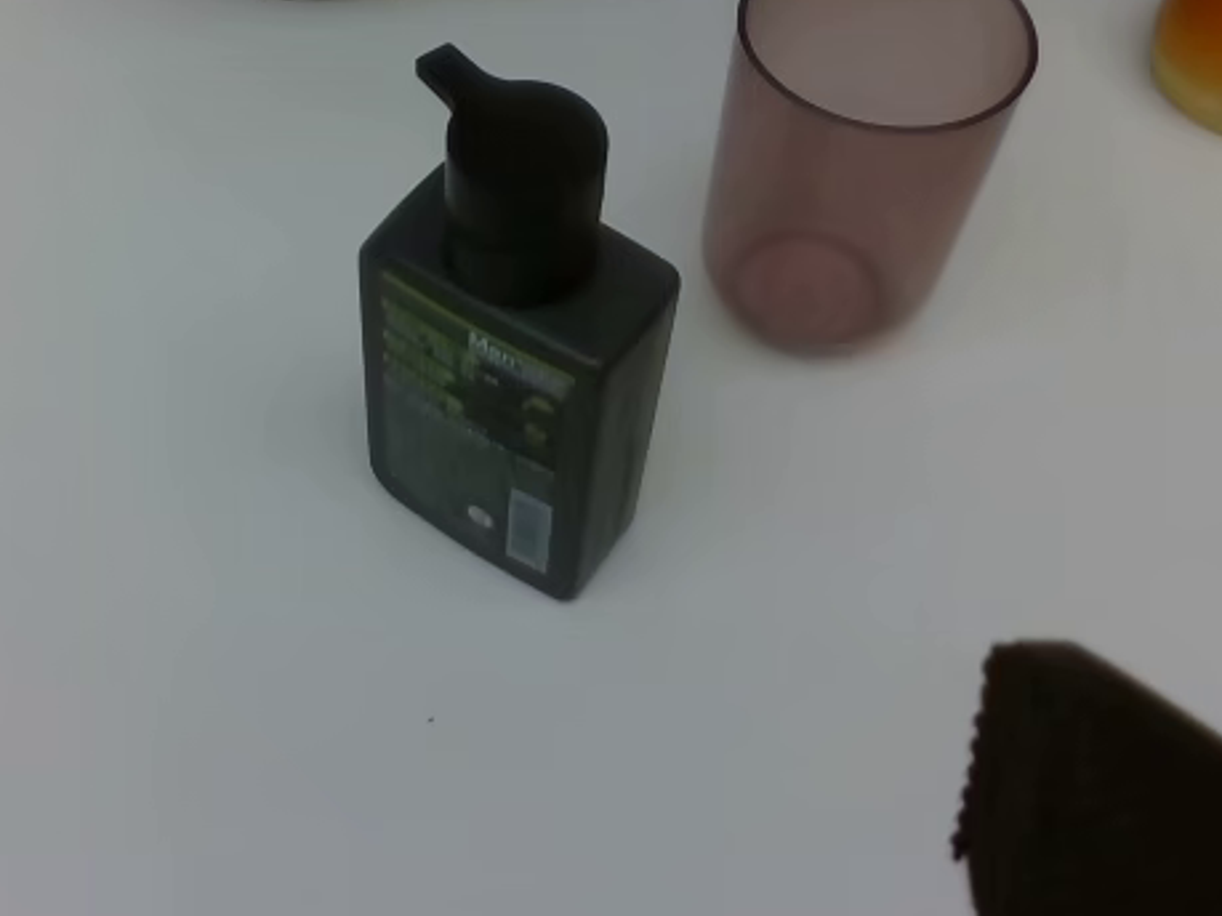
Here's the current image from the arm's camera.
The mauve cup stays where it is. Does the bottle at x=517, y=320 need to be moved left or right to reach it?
right
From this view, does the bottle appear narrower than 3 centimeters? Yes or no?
no
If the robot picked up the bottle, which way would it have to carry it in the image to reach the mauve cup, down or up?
up
